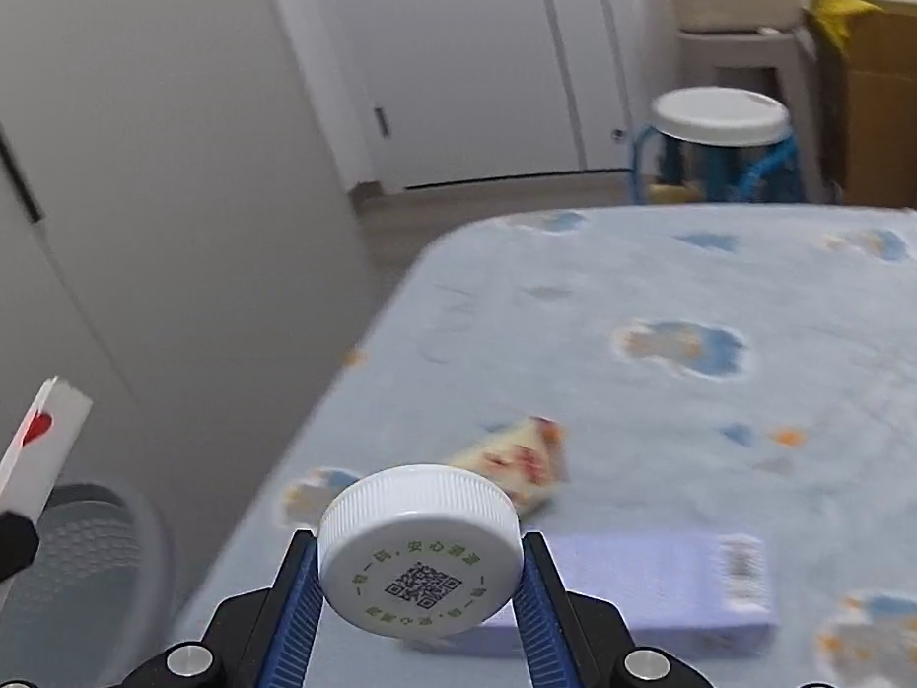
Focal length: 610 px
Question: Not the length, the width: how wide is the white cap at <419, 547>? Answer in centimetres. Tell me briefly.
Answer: Best guess: 3.7 centimetres.

